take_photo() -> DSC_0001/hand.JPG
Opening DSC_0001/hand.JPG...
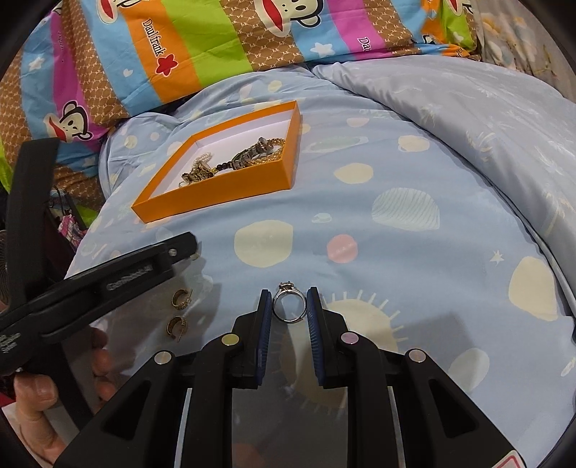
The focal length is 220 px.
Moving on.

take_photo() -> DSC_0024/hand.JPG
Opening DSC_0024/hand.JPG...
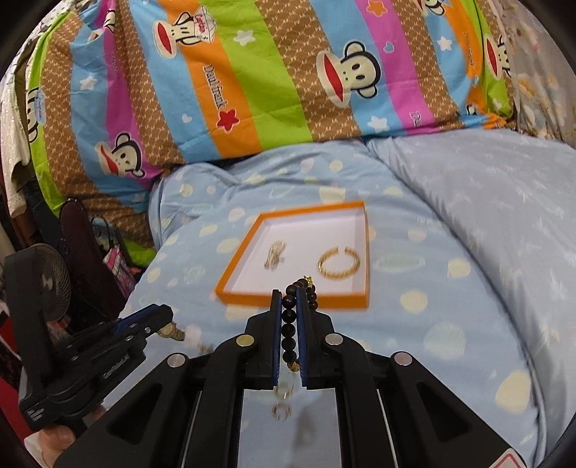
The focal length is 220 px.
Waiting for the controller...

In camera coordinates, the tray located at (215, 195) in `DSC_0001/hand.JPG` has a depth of 20.7 cm.
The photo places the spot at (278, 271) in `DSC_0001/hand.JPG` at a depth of 14.3 cm.
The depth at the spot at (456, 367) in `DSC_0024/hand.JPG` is 14.4 cm.
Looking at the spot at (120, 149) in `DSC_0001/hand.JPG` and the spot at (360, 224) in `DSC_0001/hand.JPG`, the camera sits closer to the spot at (360, 224) in `DSC_0001/hand.JPG`.
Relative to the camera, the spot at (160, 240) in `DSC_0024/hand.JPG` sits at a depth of 68.6 cm.
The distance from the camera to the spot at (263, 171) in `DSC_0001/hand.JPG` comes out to 18.3 cm.
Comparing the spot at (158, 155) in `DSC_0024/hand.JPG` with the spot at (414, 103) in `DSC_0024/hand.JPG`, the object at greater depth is the spot at (158, 155) in `DSC_0024/hand.JPG`.
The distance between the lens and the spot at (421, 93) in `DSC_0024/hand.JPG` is 50.2 cm.
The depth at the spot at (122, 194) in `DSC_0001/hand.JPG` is 39.1 cm.
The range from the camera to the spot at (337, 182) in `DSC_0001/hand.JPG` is 18.0 cm.
